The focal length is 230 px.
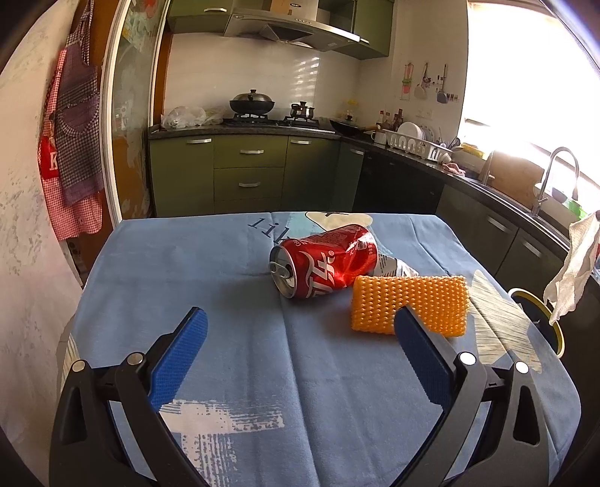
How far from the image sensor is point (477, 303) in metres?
0.257

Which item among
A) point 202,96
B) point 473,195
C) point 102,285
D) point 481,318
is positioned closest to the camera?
point 102,285

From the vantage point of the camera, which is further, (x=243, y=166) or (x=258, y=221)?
(x=243, y=166)

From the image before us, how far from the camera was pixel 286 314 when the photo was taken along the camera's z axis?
0.221 m

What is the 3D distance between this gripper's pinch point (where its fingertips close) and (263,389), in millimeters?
81

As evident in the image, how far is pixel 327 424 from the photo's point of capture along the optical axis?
0.131 metres

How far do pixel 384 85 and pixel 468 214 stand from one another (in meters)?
1.463

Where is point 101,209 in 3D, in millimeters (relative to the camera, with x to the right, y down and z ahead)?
(-774, -151, 657)

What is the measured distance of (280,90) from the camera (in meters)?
1.607

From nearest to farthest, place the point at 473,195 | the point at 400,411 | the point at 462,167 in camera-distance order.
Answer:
the point at 400,411
the point at 473,195
the point at 462,167

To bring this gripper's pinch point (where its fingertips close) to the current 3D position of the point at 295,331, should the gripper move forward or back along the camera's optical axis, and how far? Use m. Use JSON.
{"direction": "forward", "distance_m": 0.074}

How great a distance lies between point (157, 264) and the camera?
0.241 m

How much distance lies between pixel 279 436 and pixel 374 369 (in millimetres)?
99

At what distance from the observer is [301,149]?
144.5 cm

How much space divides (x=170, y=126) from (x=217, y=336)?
151.8 centimetres

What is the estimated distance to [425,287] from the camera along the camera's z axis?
0.695 ft

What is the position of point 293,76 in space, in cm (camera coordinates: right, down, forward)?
(-3.5, -145.8, 157.2)

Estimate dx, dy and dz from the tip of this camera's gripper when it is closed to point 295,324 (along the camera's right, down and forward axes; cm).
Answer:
(-0.2, 3.9, 8.1)

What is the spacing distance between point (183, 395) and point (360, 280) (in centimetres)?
19.0

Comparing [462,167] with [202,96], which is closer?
[462,167]

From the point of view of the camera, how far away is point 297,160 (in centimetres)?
147.6

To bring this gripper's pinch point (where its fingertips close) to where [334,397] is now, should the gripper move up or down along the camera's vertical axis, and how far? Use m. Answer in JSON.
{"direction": "down", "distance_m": 0.082}

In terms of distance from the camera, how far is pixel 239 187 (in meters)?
1.426

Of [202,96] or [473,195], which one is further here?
[202,96]

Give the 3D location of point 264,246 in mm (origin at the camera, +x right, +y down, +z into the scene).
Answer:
(-43, -1, 296)

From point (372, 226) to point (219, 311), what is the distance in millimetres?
279

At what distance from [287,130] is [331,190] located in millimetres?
580
